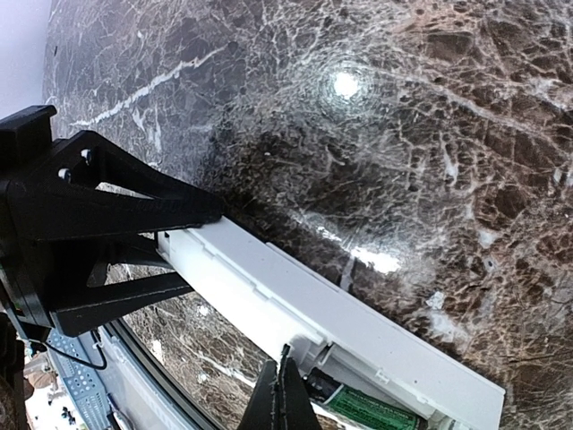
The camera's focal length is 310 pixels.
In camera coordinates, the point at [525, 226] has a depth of 6.2 cm.
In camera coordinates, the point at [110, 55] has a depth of 19.0 cm.
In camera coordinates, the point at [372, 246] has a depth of 9.3 cm.
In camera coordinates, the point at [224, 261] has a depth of 10.6 cm.
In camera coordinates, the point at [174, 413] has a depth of 24.5 cm.
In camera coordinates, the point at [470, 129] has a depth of 6.7 cm.
